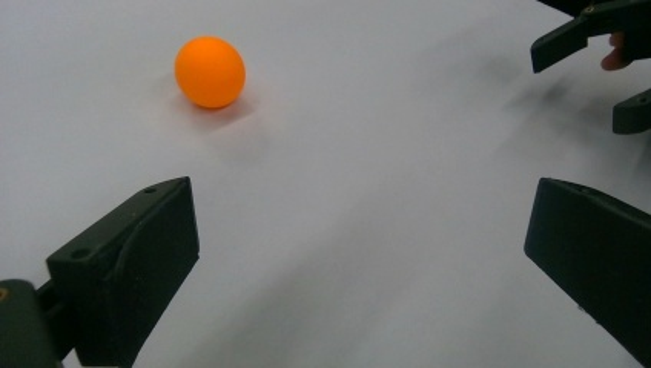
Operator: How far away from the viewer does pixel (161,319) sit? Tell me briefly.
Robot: Pixel (161,319) appears at a camera distance of 13.5 centimetres.
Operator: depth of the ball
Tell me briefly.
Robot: Seen from the camera, the ball lies at a depth of 18.5 centimetres.
